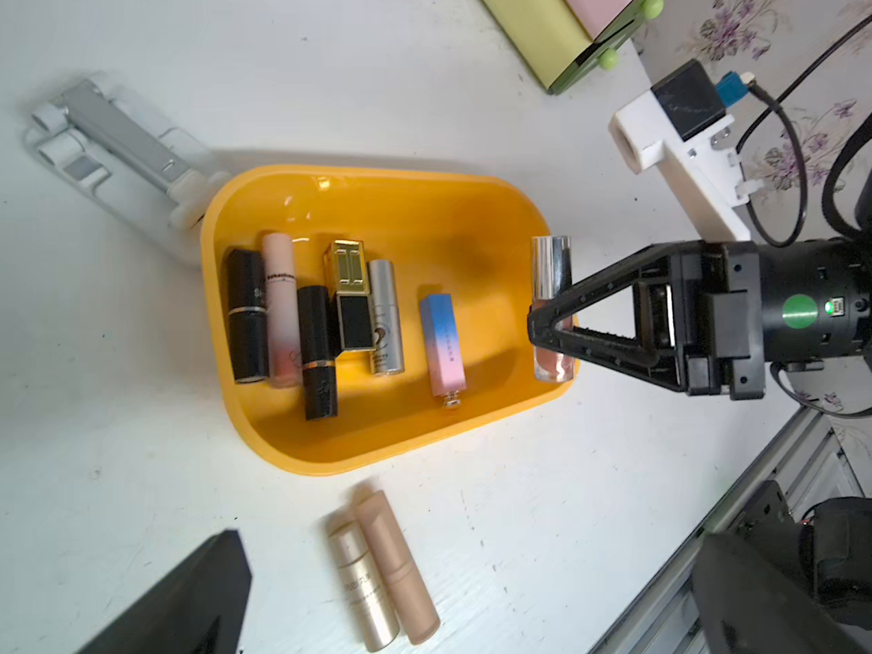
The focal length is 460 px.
Question: How far off are the gripper fingertips from the shallow orange-yellow plastic storage box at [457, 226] in cm? Leave out the unit.
Answer: 32.1

